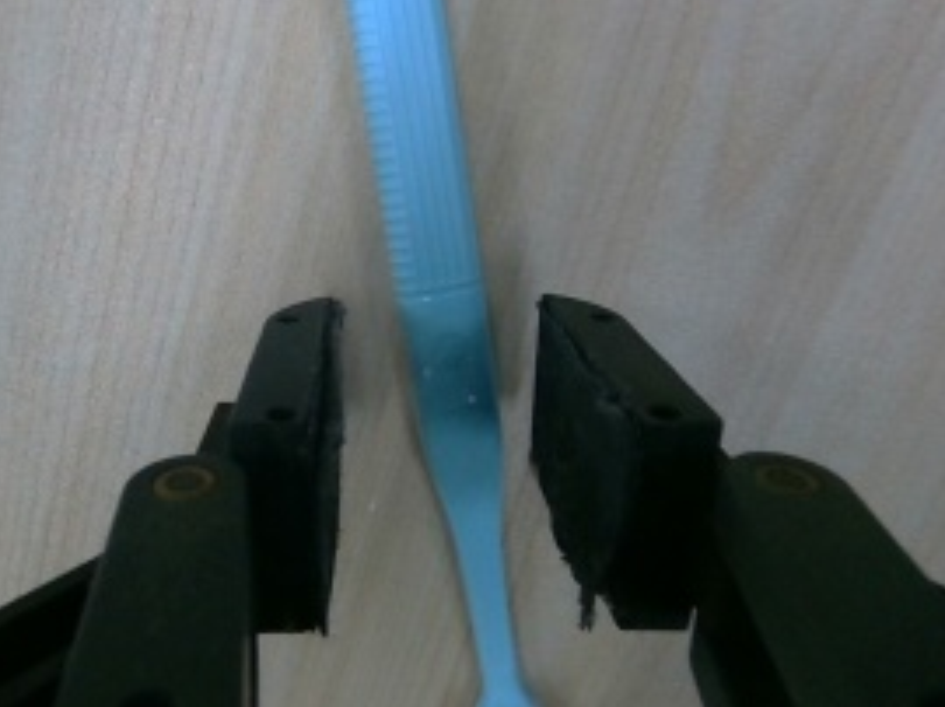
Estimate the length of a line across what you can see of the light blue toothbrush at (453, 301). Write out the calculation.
Actual span: about 1.2 cm
Endpoints: (402, 309), (485, 297)
Span in the image = sqrt((485 - 402)^2 + (309 - 297)^2) = 84 px
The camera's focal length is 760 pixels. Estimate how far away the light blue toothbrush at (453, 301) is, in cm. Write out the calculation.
Distance = focal length * actual span / span in the image = 760 * 1.2 / 84 = 10.9 cm
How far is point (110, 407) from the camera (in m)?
0.12
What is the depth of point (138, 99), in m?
0.11
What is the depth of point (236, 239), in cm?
11.2
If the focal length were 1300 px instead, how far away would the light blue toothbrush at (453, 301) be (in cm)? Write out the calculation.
Distance = focal length * actual span / span in the image = 1300 * 1.2 / 84 = 18.6 cm
